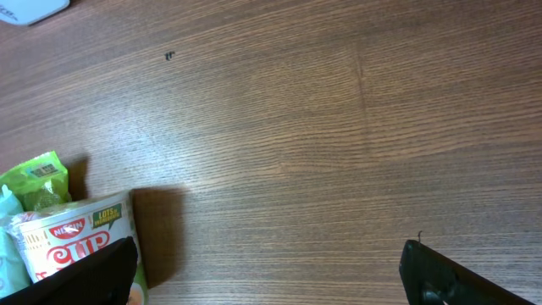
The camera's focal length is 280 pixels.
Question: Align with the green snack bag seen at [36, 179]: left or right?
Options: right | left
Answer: left

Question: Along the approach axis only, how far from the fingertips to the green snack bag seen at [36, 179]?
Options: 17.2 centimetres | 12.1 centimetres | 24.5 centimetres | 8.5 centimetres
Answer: 17.2 centimetres

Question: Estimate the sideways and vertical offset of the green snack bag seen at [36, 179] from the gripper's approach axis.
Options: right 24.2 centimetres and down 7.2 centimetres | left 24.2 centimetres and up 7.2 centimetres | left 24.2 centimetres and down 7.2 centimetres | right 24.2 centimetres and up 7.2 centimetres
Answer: left 24.2 centimetres and down 7.2 centimetres

